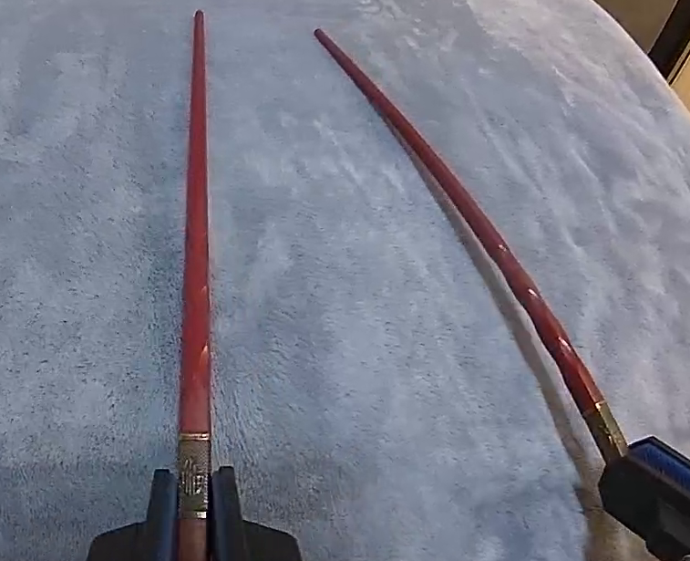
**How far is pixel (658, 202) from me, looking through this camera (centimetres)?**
approx. 26.4 centimetres

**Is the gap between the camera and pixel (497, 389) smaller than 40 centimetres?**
yes

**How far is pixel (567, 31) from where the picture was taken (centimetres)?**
approx. 36.4 centimetres

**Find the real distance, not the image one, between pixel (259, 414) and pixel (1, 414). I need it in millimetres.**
approx. 66 millimetres

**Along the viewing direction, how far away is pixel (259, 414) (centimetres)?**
approx. 13.7 centimetres

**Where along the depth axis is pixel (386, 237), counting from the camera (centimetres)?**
approx. 18.6 centimetres

